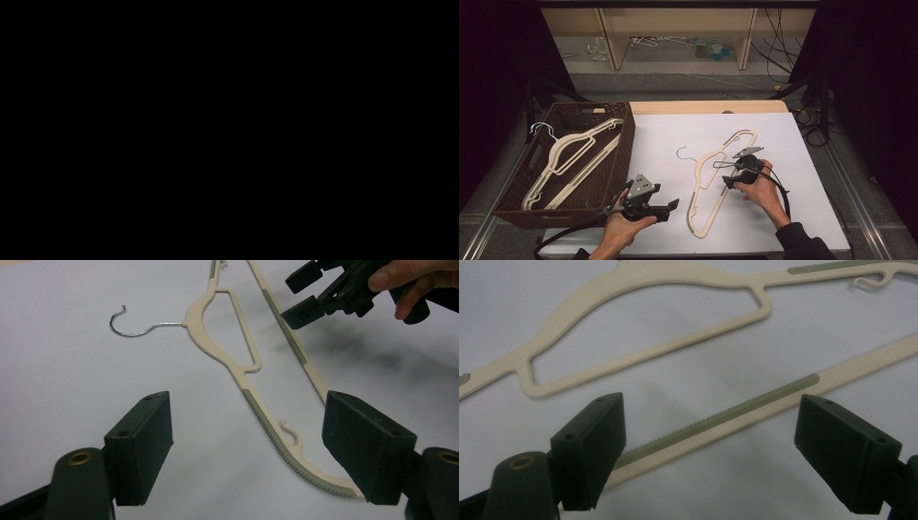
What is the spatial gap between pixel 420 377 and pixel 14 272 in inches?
19.87

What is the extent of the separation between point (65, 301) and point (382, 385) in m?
0.369

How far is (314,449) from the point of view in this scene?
19.5 cm

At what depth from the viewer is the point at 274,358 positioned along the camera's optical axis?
10.08 inches

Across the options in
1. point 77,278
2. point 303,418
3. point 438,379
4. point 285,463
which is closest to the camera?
point 285,463

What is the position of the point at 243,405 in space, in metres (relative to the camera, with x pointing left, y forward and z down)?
(-0.012, 0.212, 0.014)

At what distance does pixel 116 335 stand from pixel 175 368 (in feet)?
0.257

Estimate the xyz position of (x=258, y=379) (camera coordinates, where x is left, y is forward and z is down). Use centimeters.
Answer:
(-2.8, 23.4, -1.0)

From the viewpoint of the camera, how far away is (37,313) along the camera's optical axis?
24.9 cm

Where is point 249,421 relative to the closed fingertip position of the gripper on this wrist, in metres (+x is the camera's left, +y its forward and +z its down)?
(-0.007, 0.089, 0.019)

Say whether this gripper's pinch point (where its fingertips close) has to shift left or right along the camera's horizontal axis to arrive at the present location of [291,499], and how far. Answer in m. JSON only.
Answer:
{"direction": "right", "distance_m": 0.035}

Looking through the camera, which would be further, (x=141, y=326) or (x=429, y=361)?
(x=429, y=361)

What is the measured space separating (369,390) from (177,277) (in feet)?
0.946

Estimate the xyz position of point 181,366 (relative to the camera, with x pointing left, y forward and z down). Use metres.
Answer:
(0.047, 0.231, -0.023)

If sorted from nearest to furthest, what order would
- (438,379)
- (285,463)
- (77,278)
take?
(285,463) < (438,379) < (77,278)

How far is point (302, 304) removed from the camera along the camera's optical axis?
235 mm

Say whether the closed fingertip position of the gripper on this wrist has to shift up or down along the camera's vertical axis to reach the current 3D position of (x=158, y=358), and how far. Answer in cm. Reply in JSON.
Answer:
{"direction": "up", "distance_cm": 3.9}

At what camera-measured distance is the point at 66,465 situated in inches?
2.39

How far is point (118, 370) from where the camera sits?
0.217 meters

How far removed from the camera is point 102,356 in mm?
224

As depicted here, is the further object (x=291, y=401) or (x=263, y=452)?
(x=291, y=401)

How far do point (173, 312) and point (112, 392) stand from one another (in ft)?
0.425

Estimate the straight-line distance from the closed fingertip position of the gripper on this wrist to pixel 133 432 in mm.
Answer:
59

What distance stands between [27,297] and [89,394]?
0.168m

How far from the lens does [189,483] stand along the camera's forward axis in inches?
6.47

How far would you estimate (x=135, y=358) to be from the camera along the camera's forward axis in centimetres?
22.8

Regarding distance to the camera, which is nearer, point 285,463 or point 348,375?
point 285,463
